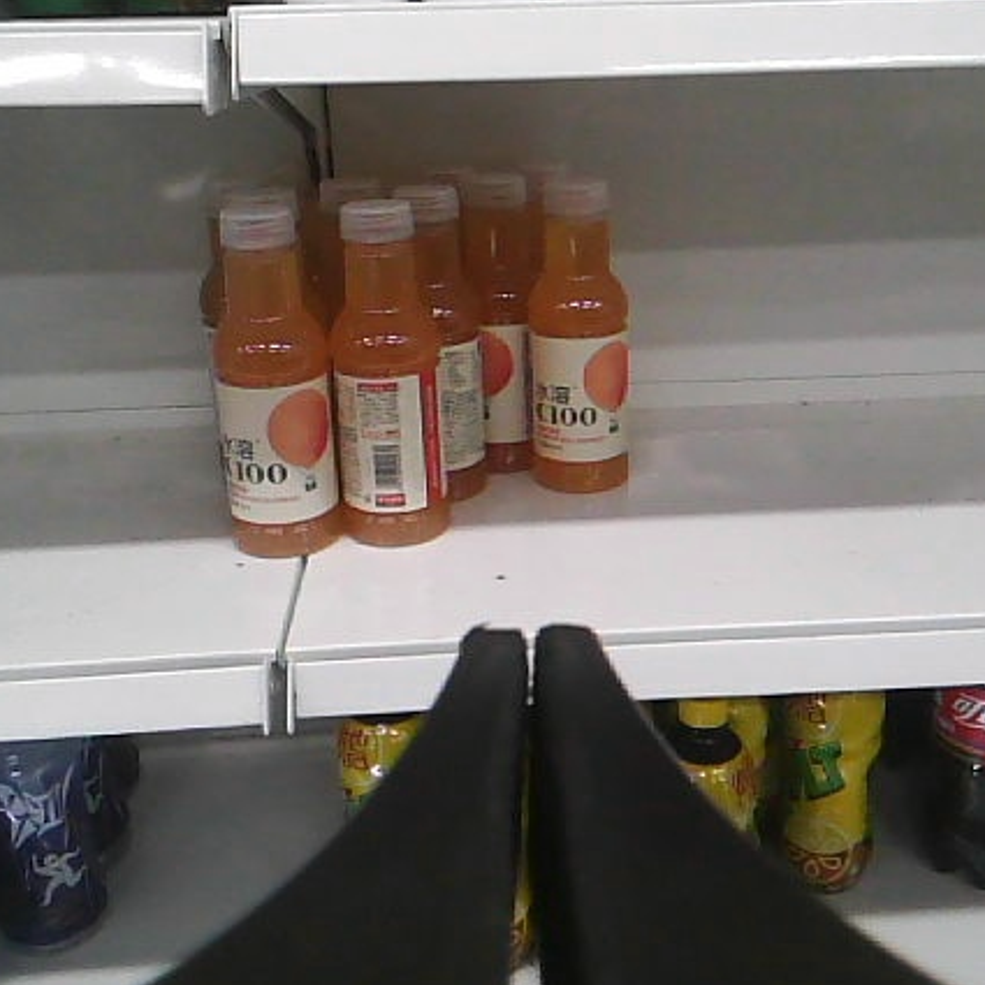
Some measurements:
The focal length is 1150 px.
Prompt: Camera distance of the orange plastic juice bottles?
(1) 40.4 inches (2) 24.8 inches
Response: (2) 24.8 inches

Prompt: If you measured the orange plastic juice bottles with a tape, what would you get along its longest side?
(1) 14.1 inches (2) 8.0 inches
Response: (2) 8.0 inches

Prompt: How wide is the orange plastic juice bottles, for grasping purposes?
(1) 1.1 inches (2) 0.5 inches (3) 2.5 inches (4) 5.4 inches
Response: (3) 2.5 inches

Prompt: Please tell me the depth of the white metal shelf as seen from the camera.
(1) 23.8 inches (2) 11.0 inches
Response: (1) 23.8 inches

